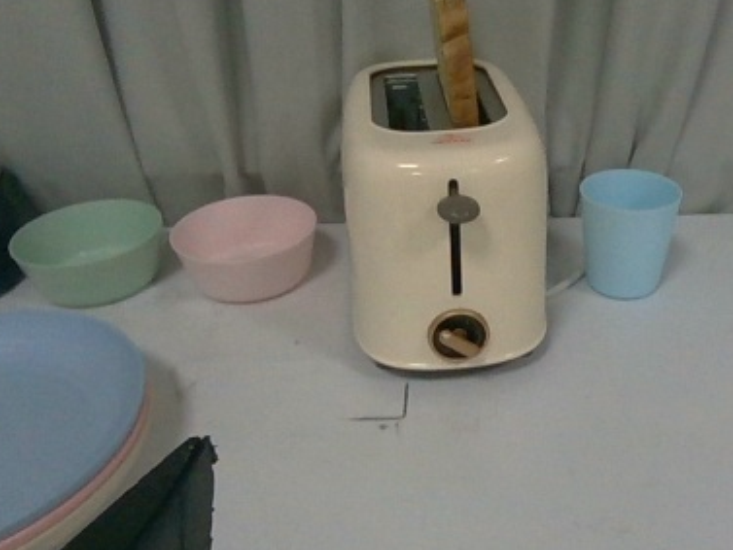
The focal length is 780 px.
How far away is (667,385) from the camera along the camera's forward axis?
0.498m

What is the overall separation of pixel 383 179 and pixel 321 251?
240mm

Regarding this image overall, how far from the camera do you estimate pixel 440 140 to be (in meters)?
0.463

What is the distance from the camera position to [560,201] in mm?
693

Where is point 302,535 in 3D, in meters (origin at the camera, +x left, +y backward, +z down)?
(0.033, -0.415, 0.138)

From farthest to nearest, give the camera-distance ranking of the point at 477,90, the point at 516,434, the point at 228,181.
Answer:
the point at 228,181, the point at 477,90, the point at 516,434

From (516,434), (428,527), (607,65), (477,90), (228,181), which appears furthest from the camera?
(228,181)

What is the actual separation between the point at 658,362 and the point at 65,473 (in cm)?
38.3

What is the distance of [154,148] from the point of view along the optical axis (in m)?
0.702

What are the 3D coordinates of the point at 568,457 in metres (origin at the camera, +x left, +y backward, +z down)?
(-0.119, -0.448, 0.108)

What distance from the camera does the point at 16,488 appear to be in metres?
0.461

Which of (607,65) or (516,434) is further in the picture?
(607,65)

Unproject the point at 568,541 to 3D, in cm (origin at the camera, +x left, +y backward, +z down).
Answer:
(-10.5, -39.5, 13.9)

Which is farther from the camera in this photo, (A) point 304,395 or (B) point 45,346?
(B) point 45,346

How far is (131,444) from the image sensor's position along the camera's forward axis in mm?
453

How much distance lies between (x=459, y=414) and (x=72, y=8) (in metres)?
0.440

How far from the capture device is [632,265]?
0.569 metres

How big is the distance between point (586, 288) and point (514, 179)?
18.9 cm

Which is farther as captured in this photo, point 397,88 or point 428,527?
point 397,88

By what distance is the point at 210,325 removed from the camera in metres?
0.602

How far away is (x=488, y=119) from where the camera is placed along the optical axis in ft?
1.639

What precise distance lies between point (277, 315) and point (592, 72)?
32.3cm

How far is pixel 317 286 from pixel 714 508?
1.133 feet
